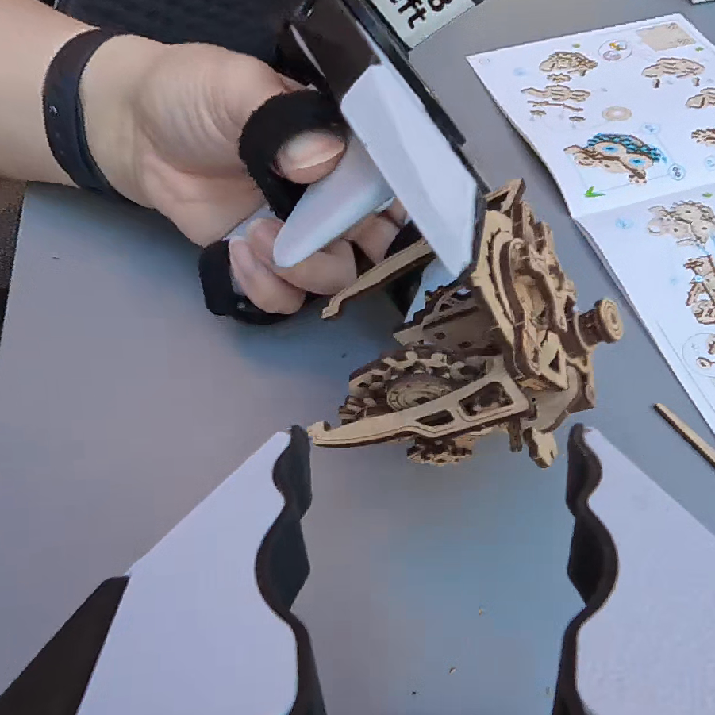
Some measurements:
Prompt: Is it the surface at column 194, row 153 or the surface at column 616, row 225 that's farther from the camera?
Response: The surface at column 616, row 225, it's more distant.

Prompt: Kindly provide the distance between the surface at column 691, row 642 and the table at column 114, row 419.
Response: Somewhere around 24.0 cm.

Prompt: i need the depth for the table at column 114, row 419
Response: Roughly 26.8 cm.

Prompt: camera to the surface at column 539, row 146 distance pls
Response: Its depth is about 34.0 cm.

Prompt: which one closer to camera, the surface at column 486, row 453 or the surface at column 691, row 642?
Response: It's the surface at column 691, row 642.

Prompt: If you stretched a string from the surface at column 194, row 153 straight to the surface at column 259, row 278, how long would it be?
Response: About 4.9 cm, straight-line.

